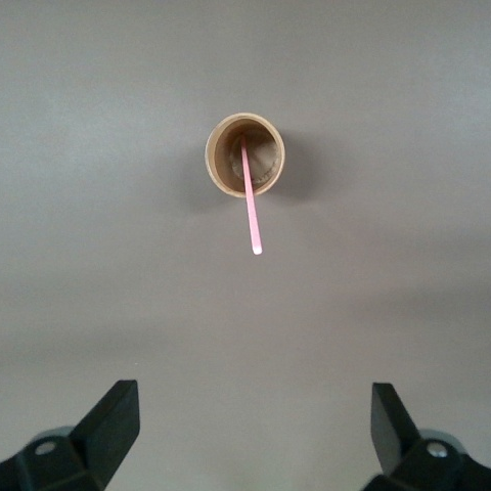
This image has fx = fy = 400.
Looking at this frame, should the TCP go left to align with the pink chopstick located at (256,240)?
Yes
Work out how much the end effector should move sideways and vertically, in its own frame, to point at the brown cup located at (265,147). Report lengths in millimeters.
11 millimeters left, then 146 millimeters up
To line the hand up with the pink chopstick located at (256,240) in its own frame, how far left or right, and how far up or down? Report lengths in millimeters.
12 millimeters left, then 44 millimeters up
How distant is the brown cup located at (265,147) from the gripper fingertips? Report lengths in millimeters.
392 millimeters
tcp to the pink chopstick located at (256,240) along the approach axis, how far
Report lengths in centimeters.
18.7 centimeters
